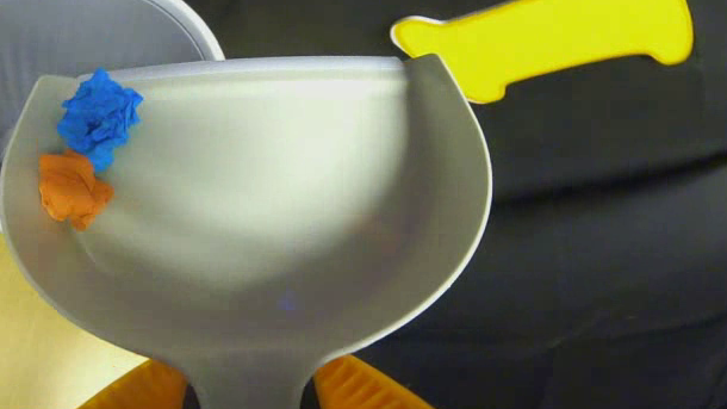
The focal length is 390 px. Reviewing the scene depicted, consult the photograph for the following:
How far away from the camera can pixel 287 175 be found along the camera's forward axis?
169mm

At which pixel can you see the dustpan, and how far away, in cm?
[272,215], 16.5 cm

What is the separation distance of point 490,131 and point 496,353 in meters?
0.48

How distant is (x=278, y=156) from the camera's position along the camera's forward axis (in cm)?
16.9

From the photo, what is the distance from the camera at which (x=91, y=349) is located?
29.5 cm

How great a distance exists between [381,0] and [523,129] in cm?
26.0

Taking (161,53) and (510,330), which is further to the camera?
(510,330)

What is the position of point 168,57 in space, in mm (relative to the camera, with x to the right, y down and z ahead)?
(-147, -132, 250)

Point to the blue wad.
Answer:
[99, 110]

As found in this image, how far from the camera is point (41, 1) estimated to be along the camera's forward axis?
158 mm

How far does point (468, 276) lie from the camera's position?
2.252 feet

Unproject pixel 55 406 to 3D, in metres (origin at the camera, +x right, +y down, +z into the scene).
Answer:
(-0.289, 0.255, 0.246)

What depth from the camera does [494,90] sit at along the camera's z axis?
1.263 feet

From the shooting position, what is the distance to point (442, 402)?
72.4 centimetres

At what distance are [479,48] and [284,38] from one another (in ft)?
0.64

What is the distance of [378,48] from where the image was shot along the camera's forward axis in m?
0.35

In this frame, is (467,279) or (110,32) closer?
(110,32)

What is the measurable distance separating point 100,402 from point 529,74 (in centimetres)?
42.0

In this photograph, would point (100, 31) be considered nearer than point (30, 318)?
Yes
